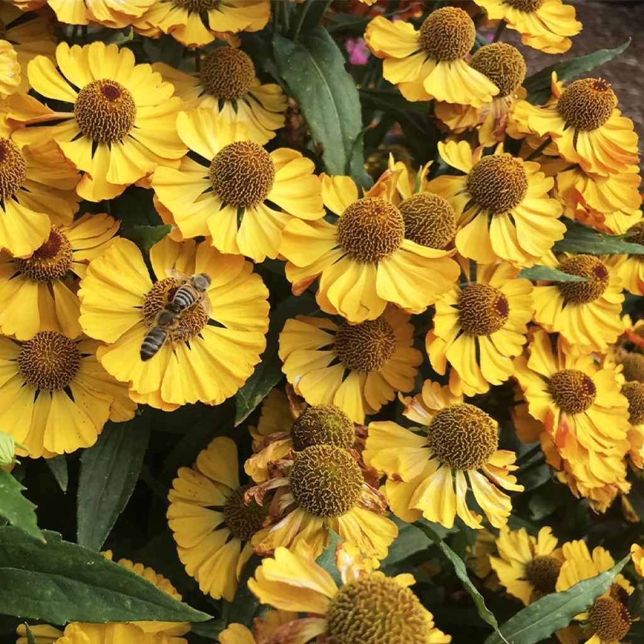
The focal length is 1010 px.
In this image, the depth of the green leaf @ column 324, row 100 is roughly 0.30 meters.
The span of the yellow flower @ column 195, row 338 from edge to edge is 0.05 meters.
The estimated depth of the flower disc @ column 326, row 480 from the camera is 0.24 meters.
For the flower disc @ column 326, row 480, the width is 0.02 meters.
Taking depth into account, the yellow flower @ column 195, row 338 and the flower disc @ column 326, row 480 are 0.05 meters apart.
